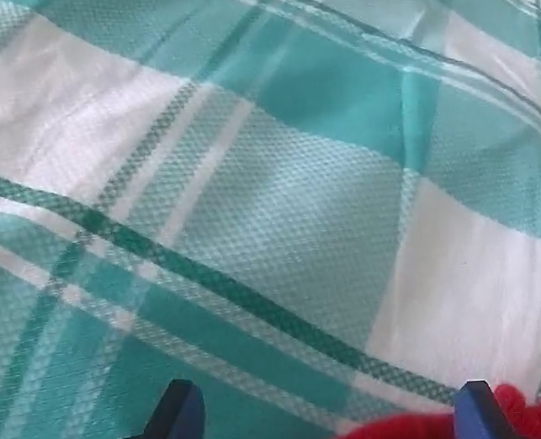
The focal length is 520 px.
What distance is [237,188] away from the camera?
0.578 ft

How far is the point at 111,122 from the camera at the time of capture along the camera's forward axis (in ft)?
0.583

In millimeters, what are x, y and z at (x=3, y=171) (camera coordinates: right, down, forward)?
(-88, -17, 154)

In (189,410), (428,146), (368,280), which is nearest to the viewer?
(189,410)

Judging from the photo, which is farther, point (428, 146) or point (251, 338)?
point (428, 146)

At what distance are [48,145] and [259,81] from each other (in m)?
0.091

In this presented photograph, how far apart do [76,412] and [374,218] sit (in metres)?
0.122

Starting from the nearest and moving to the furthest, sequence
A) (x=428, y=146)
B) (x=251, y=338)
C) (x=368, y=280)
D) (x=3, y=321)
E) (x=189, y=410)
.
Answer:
(x=189, y=410) < (x=3, y=321) < (x=251, y=338) < (x=368, y=280) < (x=428, y=146)

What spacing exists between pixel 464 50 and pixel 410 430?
222mm

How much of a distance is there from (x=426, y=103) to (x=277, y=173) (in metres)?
0.091

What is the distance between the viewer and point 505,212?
208mm

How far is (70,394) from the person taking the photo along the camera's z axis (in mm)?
129

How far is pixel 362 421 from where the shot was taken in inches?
6.08

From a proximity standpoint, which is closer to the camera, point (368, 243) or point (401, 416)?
point (401, 416)

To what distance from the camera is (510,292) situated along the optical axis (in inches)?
7.46

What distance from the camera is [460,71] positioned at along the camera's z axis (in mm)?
258

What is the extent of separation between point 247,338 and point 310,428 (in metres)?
0.034

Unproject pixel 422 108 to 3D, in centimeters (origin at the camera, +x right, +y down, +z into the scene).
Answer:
(6.9, -5.2, 22.8)

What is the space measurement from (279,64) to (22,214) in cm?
12.8

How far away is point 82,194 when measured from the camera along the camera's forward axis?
0.155m

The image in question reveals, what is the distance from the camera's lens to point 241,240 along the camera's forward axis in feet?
0.545

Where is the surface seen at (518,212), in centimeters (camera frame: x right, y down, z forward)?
(10.8, -0.4, 21.0)

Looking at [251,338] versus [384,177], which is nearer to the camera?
[251,338]
